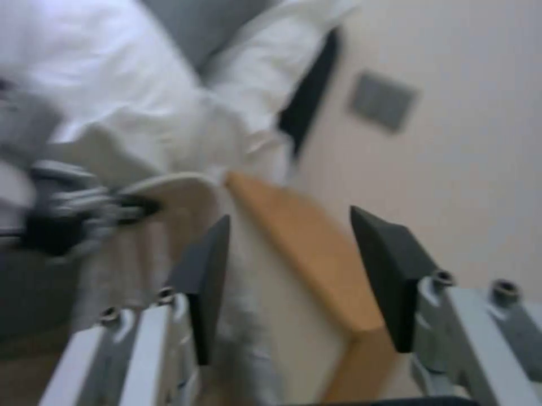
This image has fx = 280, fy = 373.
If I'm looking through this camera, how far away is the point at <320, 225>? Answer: roughly 67.5 cm
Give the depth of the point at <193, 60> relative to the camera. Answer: roughly 67.8 cm
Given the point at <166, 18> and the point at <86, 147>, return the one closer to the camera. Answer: the point at <86, 147>
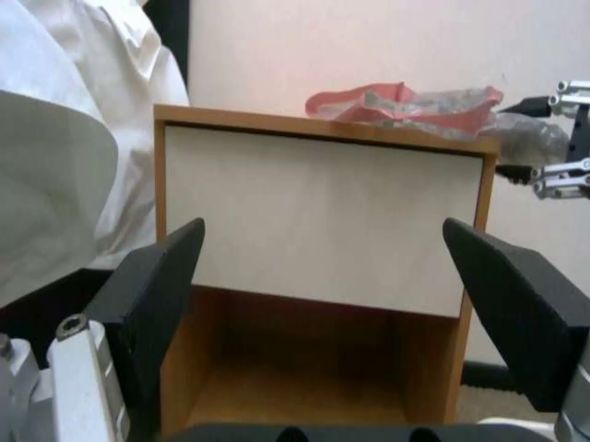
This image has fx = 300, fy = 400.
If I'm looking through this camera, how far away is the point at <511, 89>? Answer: roughly 61.1 cm
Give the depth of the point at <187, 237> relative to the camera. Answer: roughly 11.5 cm
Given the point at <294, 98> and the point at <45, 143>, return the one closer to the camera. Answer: the point at <45, 143>
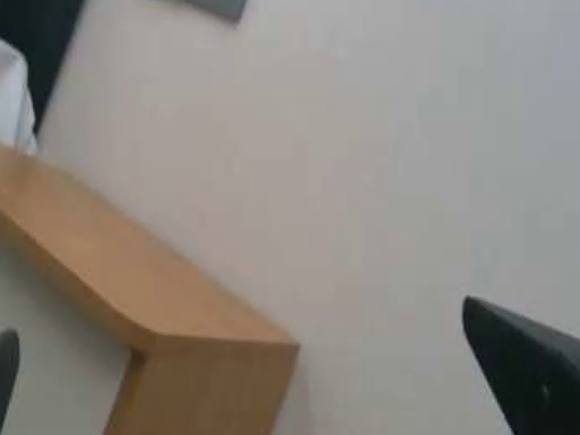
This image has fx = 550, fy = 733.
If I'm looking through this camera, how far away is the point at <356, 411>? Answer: roughly 62.3 cm
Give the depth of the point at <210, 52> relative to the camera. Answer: roughly 74.8 cm
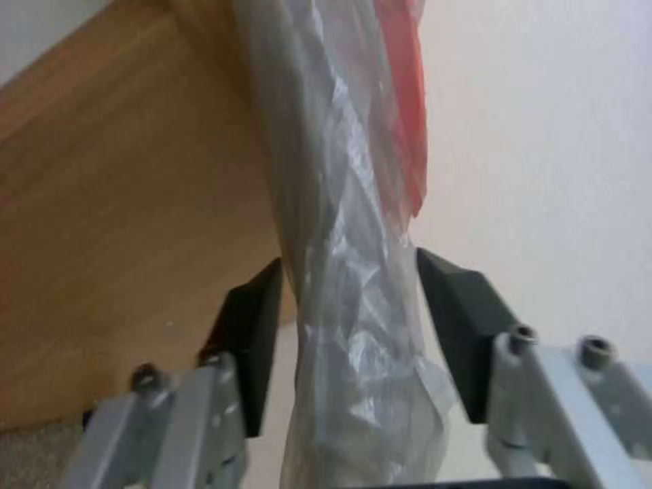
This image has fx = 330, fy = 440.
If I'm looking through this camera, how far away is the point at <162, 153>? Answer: roughly 11.8 cm
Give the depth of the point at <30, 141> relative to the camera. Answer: roughly 9.7 cm
